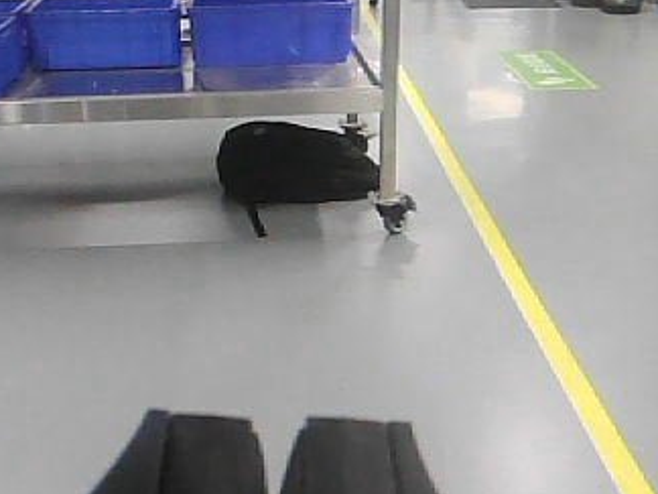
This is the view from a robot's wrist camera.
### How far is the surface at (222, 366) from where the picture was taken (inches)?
I'd say 80.2in.

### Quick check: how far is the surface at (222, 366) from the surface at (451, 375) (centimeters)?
Close to 44.6cm.

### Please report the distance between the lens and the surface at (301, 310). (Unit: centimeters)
The surface at (301, 310) sits about 227.7cm away.

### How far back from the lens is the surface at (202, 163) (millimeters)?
I'd say 3227mm.

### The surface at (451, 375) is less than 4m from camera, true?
yes

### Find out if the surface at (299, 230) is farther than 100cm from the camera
yes

